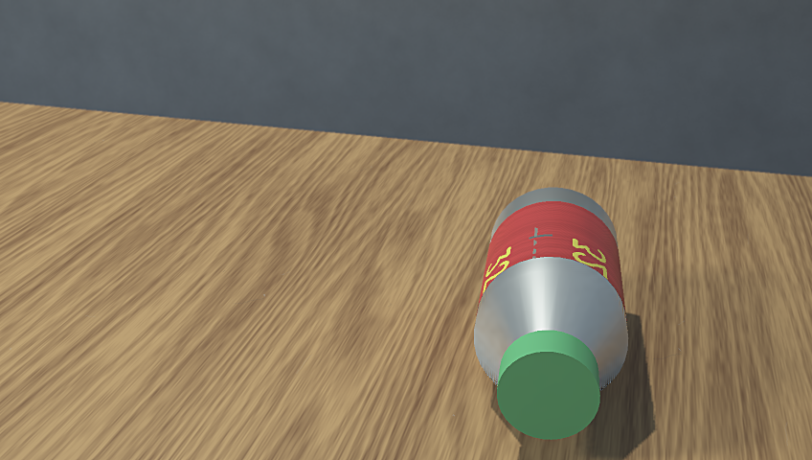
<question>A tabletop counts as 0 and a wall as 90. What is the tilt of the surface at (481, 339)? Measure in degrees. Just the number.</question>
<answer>89</answer>
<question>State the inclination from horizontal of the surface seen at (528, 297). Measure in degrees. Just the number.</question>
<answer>36</answer>
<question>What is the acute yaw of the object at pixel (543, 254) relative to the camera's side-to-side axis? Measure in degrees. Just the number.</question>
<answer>81</answer>
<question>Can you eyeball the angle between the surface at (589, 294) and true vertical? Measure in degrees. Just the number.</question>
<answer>51</answer>
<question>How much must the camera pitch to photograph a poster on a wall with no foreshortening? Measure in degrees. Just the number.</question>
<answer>23</answer>
